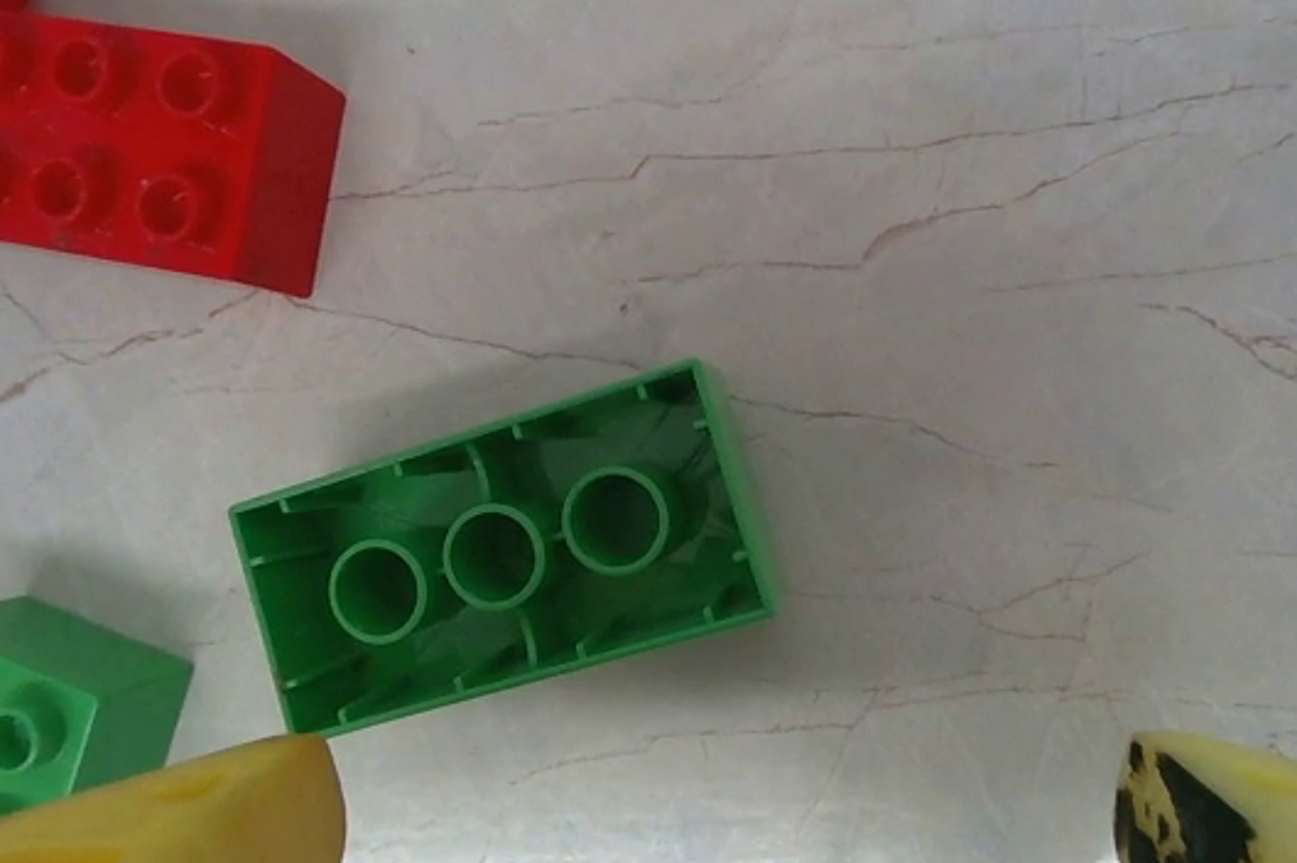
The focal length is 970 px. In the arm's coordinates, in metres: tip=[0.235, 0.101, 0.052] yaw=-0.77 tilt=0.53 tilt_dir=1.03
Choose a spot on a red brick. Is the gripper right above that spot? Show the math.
Red brick: pixel (123, 138)
Spot straight below the gripper: (765, 690)
Offset right in the image ≈ -0.082 m
Offset up in the image ≈ 0.076 m
Image right, in the arm's axes = (cos(yaw), sin(yaw)) = (cos(-0.77), sin(-0.77)) = (0.718, -0.696)
Image up, in the arm's axes = (-sin(yaw), cos(yaw)) = (0.696, 0.718)
Move = offset right · image right + offset up · image up = -0.082 · (0.718, -0.696) + 0.076 · (0.696, 0.718) = (-0.006, 0.112) m
Goal = tip + move = (0.235, 0.101) + (-0.006, 0.112) = (0.229, 0.213) m
Distance to move = √((-0.006)² + 0.112²) = 0.112 m
Lined up (within 0.02 m)? 0.112 ≥ 0.02, so no
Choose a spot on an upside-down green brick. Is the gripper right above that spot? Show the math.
Upside-down green brick: pixel (503, 547)
Spot straight below the gripper: (765, 690)
Offset right in the image ≈ -0.033 m
Offset up in the image ≈ 0.021 m
Image right, in the arm's axes = (cos(yaw), sin(yaw)) = (cos(-0.77), sin(-0.77)) = (0.718, -0.696)
Image up, in the arm's axes = (-sin(yaw), cos(yaw)) = (0.696, 0.718)
Move = offset right · image right + offset up · image up = -0.033 · (0.718, -0.696) + 0.021 · (0.696, 0.718) = (-0.009, 0.038) m
Goal = tip + move = (0.235, 0.101) + (-0.009, 0.038) = (0.226, 0.139) m
Distance to move = √((-0.009)² + 0.038²) = 0.039 m
Lined up (within 0.02 m)? 0.039 ≥ 0.02, so no
